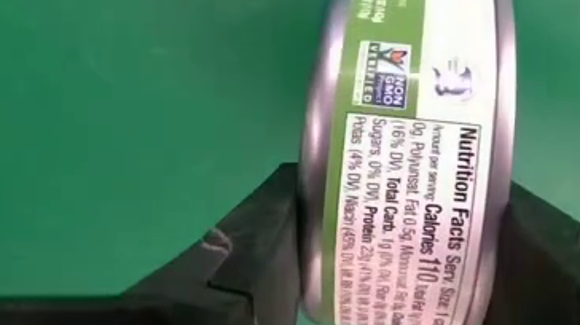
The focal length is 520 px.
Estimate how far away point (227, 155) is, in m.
0.19
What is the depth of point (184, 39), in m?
0.18
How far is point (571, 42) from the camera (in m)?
0.17
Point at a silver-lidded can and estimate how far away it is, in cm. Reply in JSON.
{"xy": [411, 99], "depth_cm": 8.4}
